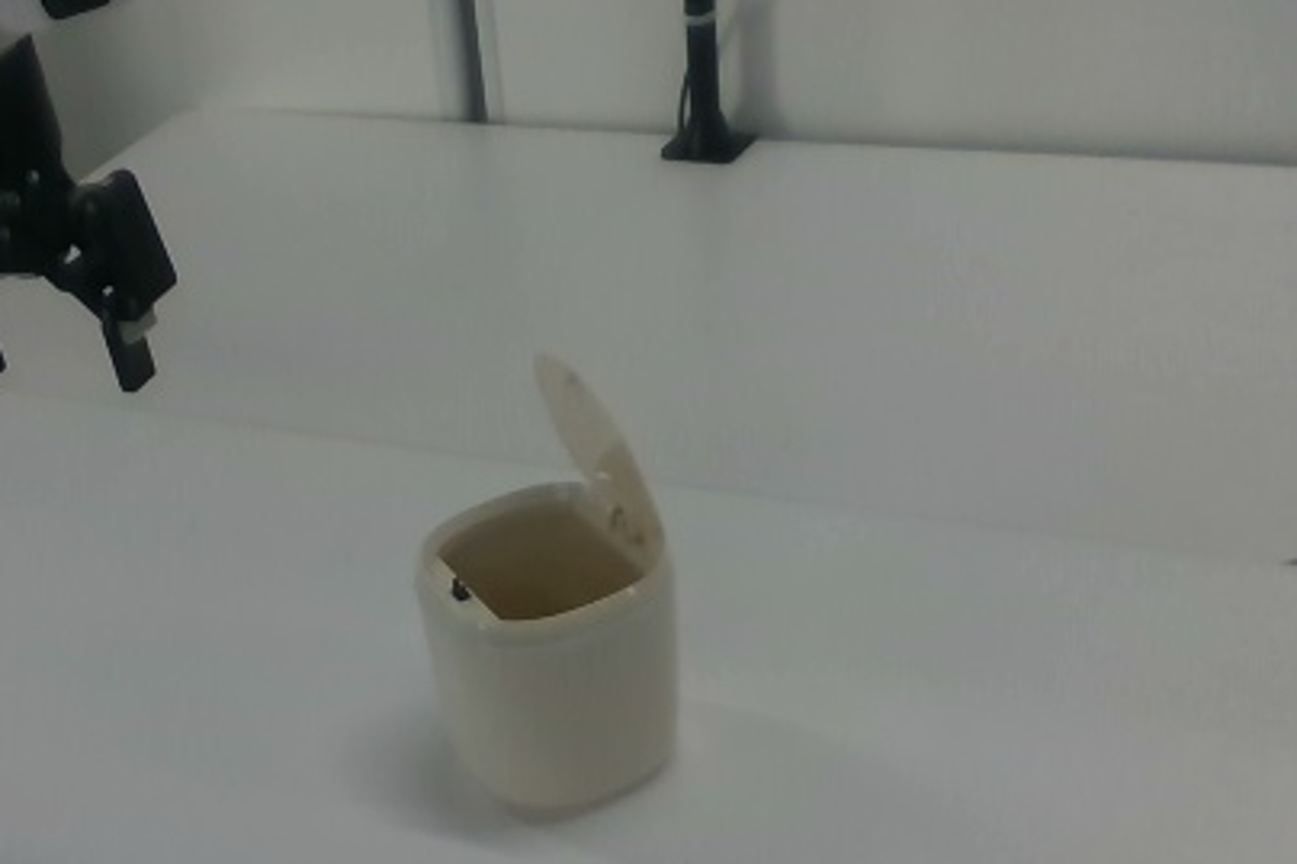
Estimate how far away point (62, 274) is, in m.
0.889
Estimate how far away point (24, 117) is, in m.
0.860
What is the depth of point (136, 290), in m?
0.882
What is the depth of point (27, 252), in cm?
89.1
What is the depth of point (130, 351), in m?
0.914
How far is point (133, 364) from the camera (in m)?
0.917
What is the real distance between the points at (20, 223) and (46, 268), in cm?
2.3
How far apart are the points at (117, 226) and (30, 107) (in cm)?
6.4
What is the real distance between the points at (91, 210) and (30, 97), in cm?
5.6
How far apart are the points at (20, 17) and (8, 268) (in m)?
0.124
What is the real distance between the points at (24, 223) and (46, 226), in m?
0.012
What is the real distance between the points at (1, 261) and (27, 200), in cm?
4.1
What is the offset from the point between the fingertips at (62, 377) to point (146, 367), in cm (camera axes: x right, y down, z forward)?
4.6, -0.1, -3.5
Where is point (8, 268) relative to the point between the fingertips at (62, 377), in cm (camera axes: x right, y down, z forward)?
-1.8, -4.7, -4.2
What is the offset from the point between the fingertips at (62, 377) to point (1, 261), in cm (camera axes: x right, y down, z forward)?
-2.0, -5.0, -4.3
